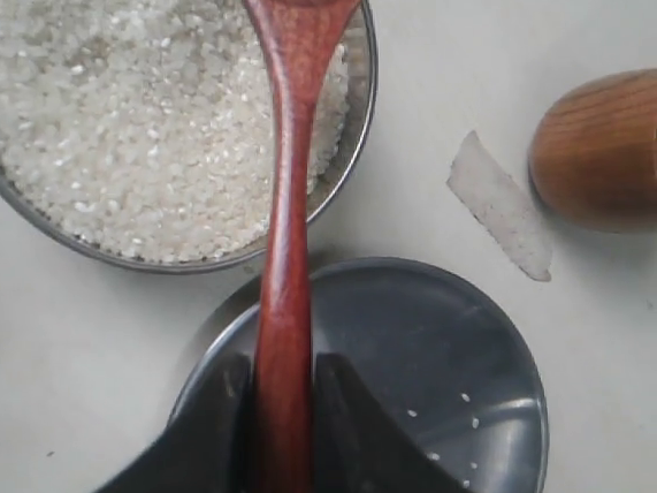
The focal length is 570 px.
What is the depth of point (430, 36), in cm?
27.9
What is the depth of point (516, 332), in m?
0.288
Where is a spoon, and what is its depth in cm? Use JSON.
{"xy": [288, 164], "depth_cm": 11.9}
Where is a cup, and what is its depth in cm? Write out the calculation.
Location: (598, 146)
Edges: (592, 81), (592, 228)
Size in pixels = 228 − 81 = 147 px
Real size ≈ 6.9 cm
Depth = focal length × real size / size in pixels = 570 × 6.9 / 147 = 26.8 cm
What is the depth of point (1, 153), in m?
0.173
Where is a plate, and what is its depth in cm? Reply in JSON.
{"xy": [414, 338], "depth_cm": 28.4}
